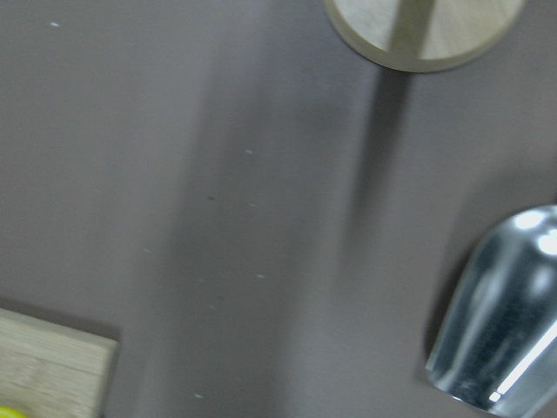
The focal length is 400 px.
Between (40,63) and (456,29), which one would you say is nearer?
(456,29)

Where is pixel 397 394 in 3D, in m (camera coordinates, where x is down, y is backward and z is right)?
(0.132, -0.285, 0.083)

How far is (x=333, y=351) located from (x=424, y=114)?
0.600 feet

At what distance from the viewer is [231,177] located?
297mm

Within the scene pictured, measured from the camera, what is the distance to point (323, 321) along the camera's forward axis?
290 mm

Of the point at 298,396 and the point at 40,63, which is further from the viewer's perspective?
the point at 40,63

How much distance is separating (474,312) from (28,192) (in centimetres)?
33.0

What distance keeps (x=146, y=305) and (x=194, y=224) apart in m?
0.069

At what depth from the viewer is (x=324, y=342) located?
0.289 metres

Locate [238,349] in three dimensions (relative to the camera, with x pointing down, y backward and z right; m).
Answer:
(0.103, -0.292, -0.030)

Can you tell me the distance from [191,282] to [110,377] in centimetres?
9.1

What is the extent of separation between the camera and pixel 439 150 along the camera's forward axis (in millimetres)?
290

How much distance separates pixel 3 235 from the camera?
306 mm

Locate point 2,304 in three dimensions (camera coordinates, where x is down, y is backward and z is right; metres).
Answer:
(0.073, -0.303, -0.210)

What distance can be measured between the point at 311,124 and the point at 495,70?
13.9cm

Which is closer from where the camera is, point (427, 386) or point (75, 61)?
point (427, 386)

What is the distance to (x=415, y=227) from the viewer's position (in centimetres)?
28.9

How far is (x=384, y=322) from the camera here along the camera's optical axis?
0.287 meters

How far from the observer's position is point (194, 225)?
0.298 meters

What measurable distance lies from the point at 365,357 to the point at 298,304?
0.197 feet

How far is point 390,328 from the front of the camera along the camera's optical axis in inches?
11.30
